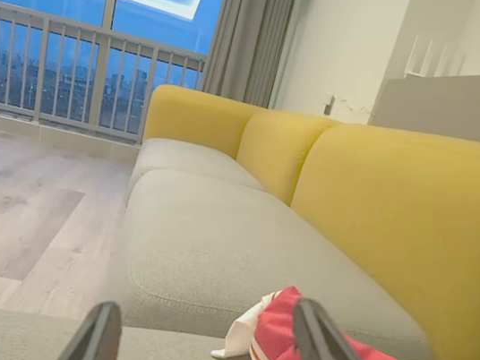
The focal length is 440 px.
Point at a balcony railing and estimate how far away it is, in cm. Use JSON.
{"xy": [73, 72], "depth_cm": 330.2}
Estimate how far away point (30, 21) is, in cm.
317.7
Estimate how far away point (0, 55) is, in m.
3.240
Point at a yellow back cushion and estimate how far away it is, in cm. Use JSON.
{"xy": [280, 132], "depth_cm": 187.6}
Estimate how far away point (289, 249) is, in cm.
92.3
